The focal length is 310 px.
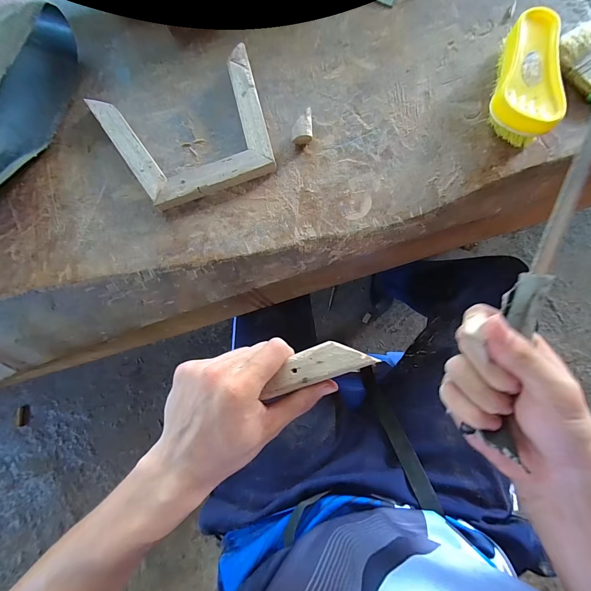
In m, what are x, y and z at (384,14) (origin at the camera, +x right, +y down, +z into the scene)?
(0.107, -0.337, 0.374)

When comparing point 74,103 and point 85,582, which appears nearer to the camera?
point 85,582

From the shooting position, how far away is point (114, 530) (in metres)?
0.230

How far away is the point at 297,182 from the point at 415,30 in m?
0.231

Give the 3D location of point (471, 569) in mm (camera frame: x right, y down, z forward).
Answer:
(160, 249, 283)

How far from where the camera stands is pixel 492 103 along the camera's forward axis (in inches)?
12.44

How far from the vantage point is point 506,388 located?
0.198 meters

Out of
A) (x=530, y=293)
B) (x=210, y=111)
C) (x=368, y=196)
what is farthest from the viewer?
(x=210, y=111)

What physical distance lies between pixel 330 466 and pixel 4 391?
124.2cm

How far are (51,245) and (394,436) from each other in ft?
1.648

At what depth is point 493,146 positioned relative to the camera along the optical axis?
1.103 feet

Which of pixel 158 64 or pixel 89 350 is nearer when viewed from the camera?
pixel 158 64

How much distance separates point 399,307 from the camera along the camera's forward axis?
0.991 m

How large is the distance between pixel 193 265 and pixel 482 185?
0.326 m

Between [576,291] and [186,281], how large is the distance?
115.4 cm

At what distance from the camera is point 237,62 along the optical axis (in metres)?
0.358

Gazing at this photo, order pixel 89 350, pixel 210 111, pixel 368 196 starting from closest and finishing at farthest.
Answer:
pixel 368 196 < pixel 210 111 < pixel 89 350

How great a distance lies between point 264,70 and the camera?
1.231 feet

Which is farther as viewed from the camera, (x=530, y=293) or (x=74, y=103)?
(x=74, y=103)

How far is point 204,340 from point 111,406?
0.408 meters

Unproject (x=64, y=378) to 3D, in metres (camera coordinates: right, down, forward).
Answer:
(-0.811, 0.290, 1.094)

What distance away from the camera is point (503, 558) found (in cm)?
35.6

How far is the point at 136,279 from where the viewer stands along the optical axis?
359mm
